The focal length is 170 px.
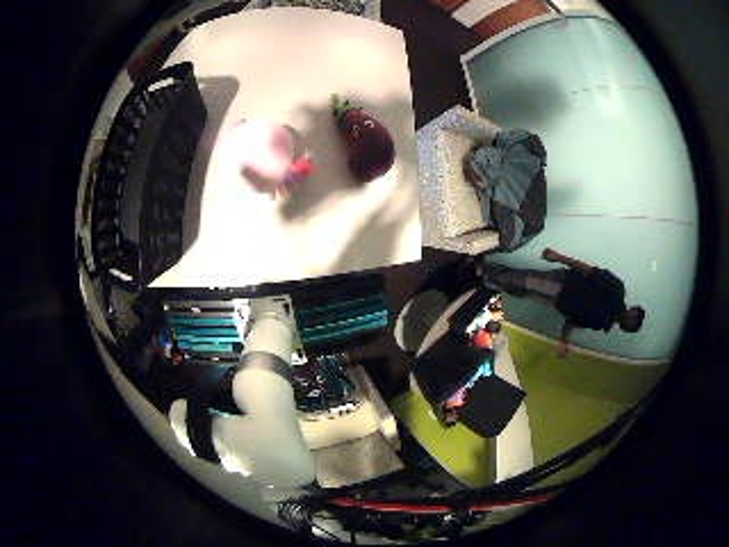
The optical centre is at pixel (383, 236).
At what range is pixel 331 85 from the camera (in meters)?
0.304

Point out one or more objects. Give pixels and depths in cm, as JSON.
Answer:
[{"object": "white desk", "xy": [331, 229], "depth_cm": 32.9}, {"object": "dark maroon toy", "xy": [367, 140], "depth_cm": 27.7}, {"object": "pink plush toy", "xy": [274, 160], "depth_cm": 20.5}]

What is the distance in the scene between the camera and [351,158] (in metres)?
0.299

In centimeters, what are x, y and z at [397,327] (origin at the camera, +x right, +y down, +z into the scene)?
(10.1, 78.7, 130.2)

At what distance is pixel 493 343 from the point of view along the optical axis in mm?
976

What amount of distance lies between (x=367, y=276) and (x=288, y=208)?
24.1cm

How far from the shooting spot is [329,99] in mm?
305

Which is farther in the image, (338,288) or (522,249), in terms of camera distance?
(522,249)

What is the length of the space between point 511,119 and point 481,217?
1.451 metres

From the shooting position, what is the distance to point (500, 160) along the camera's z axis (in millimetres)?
948

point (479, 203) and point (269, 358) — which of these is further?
point (479, 203)

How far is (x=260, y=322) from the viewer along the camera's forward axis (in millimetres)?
273

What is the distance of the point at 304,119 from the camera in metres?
0.287

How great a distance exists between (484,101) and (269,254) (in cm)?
268.1

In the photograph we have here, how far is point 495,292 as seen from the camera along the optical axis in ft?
3.007

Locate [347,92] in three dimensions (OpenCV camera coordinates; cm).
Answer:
(-8.8, -32.5, 32.2)

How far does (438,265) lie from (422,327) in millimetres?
588

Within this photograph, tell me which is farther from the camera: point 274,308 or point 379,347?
point 379,347
